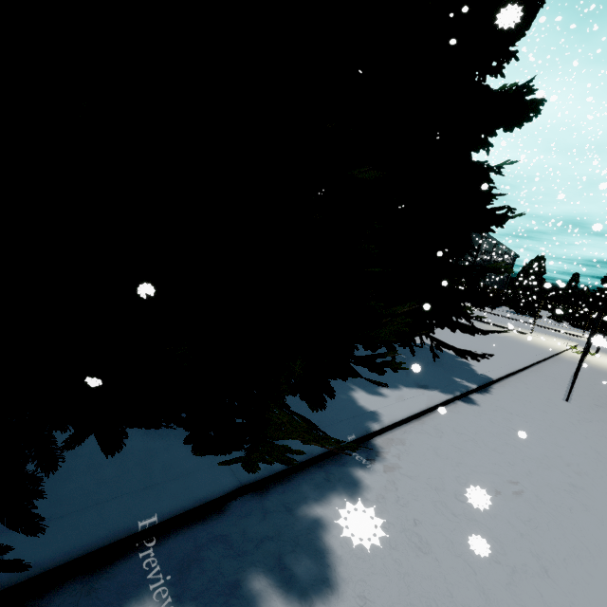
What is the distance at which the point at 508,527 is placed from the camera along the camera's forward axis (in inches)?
133

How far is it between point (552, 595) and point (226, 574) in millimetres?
2921

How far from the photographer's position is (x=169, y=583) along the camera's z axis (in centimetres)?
211

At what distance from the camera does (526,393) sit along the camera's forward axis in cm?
871

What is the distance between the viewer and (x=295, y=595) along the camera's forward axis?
7.27 ft

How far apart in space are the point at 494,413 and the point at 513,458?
6.30 ft

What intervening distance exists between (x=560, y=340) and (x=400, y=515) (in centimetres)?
3026

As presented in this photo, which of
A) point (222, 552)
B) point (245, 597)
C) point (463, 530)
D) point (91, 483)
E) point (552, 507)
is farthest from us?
point (552, 507)

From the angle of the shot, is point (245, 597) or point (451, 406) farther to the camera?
point (451, 406)

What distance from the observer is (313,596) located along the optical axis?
88.3 inches

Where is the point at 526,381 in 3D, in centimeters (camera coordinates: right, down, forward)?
(738, 258, 1002)

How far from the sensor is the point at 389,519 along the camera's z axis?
309 cm

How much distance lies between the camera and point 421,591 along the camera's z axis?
2.46 meters

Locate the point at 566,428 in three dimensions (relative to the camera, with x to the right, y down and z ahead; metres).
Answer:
(5.87, 2.78, 6.77)

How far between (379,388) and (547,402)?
5.62m

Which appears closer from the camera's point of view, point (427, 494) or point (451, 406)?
point (427, 494)

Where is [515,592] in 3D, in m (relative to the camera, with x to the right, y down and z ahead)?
(1.85, 2.52, 2.64)

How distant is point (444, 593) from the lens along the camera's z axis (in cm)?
249

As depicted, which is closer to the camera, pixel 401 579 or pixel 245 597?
pixel 245 597

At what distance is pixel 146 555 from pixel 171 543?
176 millimetres

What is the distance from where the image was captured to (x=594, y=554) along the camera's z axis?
3.40m

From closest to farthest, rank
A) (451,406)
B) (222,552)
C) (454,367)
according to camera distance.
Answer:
1. (222,552)
2. (451,406)
3. (454,367)

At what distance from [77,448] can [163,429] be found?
0.79m
